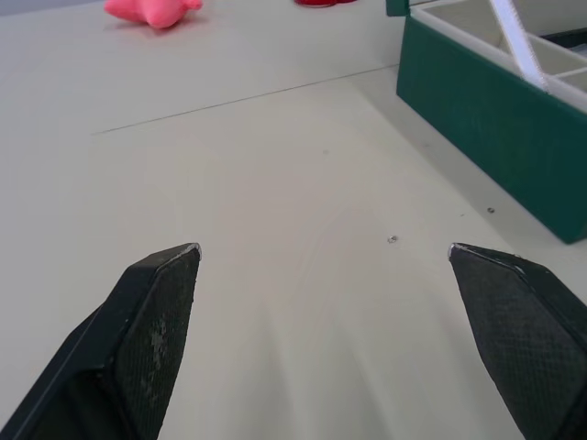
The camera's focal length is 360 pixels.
[request] Would the spot at pixel (199, 111) be farther from the viewpoint than the spot at pixel (161, 44)? (yes/no)
[reply] no
[request] Looking at this photo, what's the depth of the spot at pixel (463, 209)? In cm, please.
[reply] about 20.0 centimeters
[request] depth check: the spot at pixel (394, 112) vs the spot at pixel (174, 289), which is farther
[reply] the spot at pixel (394, 112)
[request] Estimate the distance between the camera and the spot at pixel (505, 400). In cm, please.
[reply] about 7.6 centimeters
[request] distance from camera to the spot at pixel (445, 51)? In cm, please.
[reply] about 22.3 centimeters
